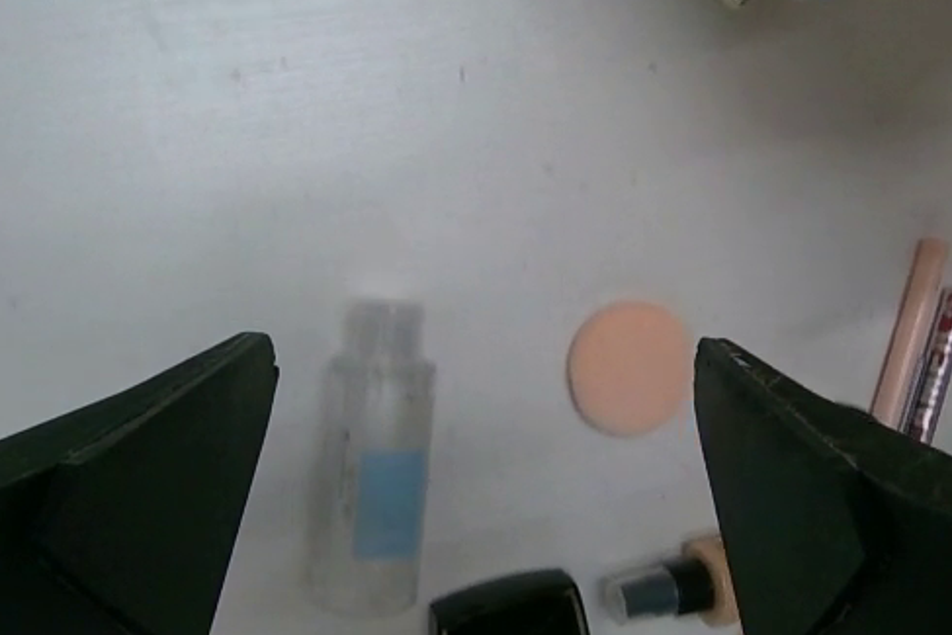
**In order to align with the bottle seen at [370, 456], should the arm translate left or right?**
left

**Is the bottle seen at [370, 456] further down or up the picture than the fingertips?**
down

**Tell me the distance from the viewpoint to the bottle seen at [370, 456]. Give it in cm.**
27.8

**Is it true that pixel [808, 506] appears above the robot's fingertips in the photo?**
no

